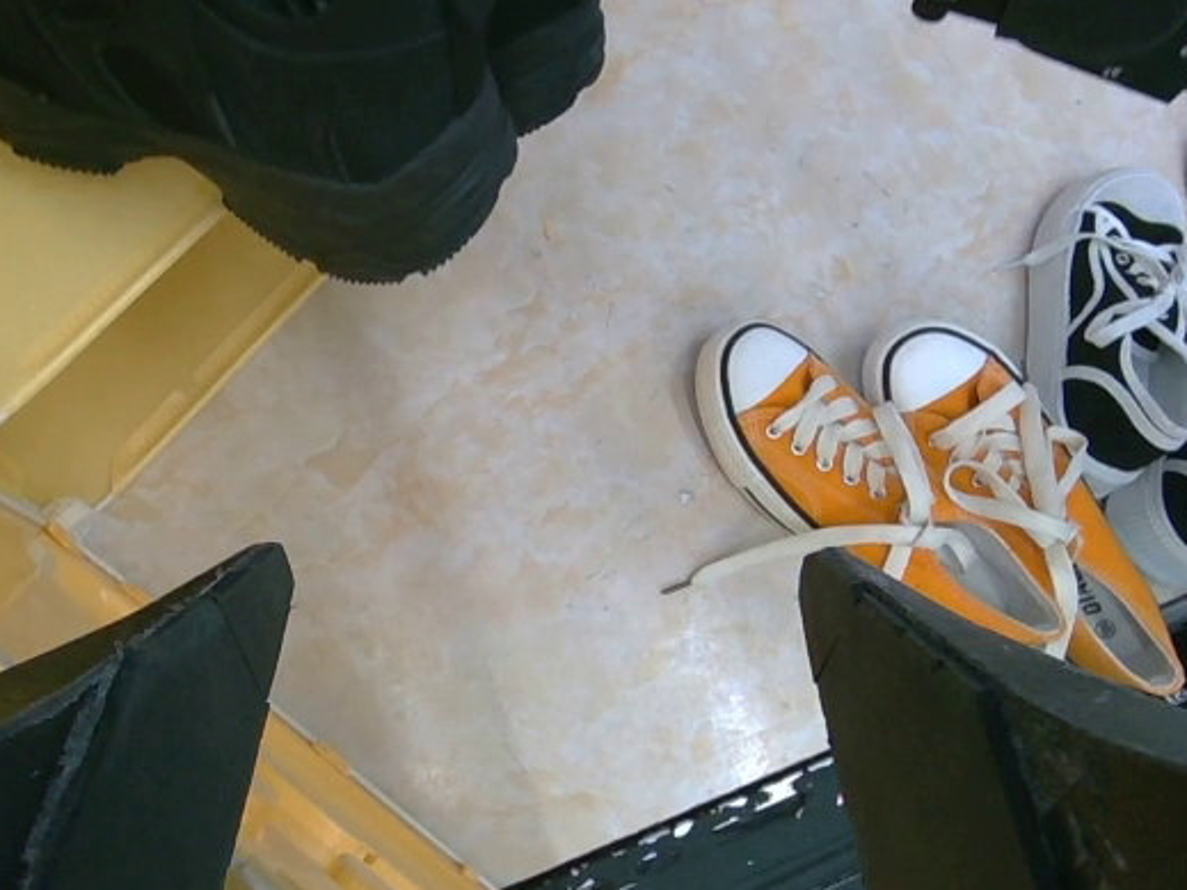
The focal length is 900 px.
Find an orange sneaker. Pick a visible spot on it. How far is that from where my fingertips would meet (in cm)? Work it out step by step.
Where the fingertips would meet: pixel (545, 572), depth ≈ 14.9 cm
Orange sneaker: pixel (1009, 465), depth ≈ 49.8 cm
Forward = object depth - fingertip depth = 49.8 - 14.9 = 34.9 cm
Right of the fingertips ≈ 26.3 cm
Down from the fingertips ≈ -1.4 cm
Straight-line distance = √(forward² + right² + down²) = √(34.9² + 26.3² + (-1.4)²) = 43.7 cm
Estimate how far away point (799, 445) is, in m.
0.512
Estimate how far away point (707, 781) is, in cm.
49.5
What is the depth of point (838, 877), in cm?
49.1
